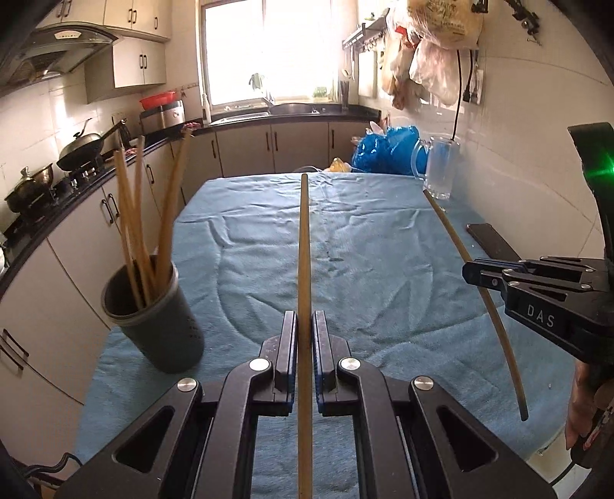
[request] Which one is less deep in the scene, the dark grey holder cup near 153,326 or the spot at 315,221? Tell me briefly.
[reply] Going with the dark grey holder cup near 153,326.
[request] Which one is less deep in the scene, the spot at 204,104 or the light wooden chopstick near 303,245? Tell me briefly.
[reply] Going with the light wooden chopstick near 303,245.
[request] Which one is less deep in the scene, the spot at 380,437 or the spot at 233,286? Tell me briefly.
[reply] Going with the spot at 380,437.
[request] Which one is less deep in the scene, the spot at 347,83 or the spot at 431,76? Tell me briefly.
[reply] Going with the spot at 431,76.
